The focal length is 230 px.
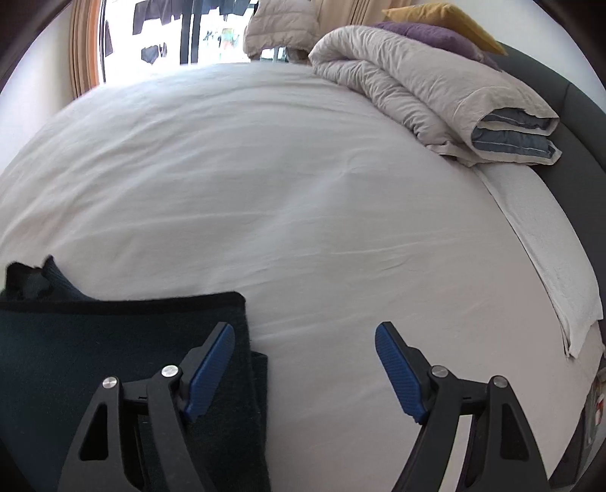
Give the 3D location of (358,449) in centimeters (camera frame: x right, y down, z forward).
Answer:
(3.7, 12.8, 11.9)

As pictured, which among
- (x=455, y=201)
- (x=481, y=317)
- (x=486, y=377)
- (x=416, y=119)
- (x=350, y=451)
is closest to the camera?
(x=350, y=451)

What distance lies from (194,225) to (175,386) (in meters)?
0.167

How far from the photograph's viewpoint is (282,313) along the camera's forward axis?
6.65 inches

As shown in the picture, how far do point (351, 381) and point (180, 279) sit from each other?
0.495 ft

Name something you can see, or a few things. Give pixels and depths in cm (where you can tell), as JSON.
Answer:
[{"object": "dark green knitted garment", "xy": [113, 340], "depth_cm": 11.7}, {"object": "yellow cushion", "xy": [443, 16]}, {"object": "dark grey headboard", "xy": [575, 125]}, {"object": "purple cushion", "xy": [435, 38]}]

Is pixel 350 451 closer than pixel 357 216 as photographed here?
Yes

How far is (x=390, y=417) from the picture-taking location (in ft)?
0.441

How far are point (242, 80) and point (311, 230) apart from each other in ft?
2.084

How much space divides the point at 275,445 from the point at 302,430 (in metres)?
0.021

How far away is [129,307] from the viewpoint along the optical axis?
13.3 cm

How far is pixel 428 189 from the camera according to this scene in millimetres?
325

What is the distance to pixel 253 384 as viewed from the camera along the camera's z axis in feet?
0.418

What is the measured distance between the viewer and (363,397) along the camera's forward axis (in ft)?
0.467

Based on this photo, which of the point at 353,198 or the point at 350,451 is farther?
the point at 353,198

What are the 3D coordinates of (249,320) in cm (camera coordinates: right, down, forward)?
(-3.9, 4.2, 16.1)

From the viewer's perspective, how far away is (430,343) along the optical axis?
0.576ft

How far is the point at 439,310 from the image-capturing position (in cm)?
19.8
